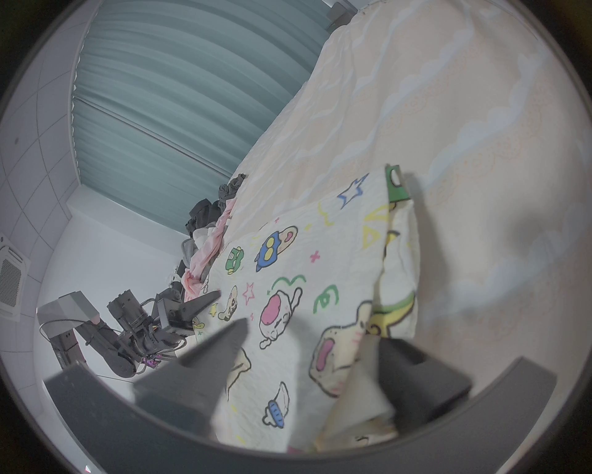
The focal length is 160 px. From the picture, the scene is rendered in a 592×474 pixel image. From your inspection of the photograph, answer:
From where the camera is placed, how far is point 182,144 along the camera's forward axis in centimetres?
122.5

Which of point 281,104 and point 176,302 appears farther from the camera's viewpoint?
point 281,104

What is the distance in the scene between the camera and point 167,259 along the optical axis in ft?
7.098

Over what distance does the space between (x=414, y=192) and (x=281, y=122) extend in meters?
0.760

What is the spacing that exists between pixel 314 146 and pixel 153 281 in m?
2.955

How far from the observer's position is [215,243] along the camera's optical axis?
1.556 ft

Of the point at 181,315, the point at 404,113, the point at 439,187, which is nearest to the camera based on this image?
the point at 439,187

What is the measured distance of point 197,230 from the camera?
538 millimetres

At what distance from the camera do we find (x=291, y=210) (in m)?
0.210

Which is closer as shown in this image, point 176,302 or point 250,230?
point 176,302

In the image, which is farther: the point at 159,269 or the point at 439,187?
the point at 159,269

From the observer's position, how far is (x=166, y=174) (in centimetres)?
146.8

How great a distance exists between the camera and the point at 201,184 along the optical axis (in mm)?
1635

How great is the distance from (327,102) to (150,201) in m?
2.638

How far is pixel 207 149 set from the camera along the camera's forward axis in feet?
4.326

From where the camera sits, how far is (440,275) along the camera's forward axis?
6.4 cm

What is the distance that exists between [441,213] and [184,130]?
180.8cm

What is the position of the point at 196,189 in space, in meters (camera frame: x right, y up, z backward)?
(-1.190, 0.579, -1.687)

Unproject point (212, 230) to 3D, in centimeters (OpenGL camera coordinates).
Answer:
(-29.7, 2.5, -53.2)

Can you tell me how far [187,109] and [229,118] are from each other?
1.291 feet

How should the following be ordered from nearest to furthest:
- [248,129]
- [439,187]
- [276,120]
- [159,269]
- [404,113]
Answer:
[439,187] < [404,113] < [276,120] < [248,129] < [159,269]

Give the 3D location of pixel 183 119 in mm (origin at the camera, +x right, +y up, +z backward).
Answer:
(-998, 1046, -1034)

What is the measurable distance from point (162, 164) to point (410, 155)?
2.145 m
